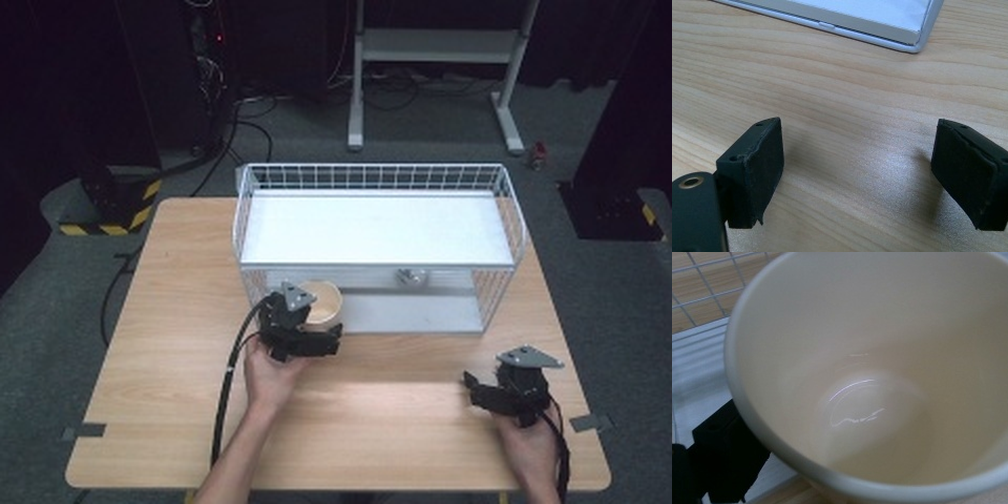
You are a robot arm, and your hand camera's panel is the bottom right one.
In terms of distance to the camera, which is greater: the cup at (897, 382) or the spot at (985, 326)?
It would be the cup at (897, 382).

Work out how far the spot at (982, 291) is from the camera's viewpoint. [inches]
That's 3.3 in.

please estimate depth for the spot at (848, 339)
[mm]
117 mm from the camera.

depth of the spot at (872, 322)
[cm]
I'd estimate 11.1 cm.

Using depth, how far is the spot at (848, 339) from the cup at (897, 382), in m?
Roughly 0.041 m in a straight line.

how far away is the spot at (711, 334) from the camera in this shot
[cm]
Roughly 19.9 cm.

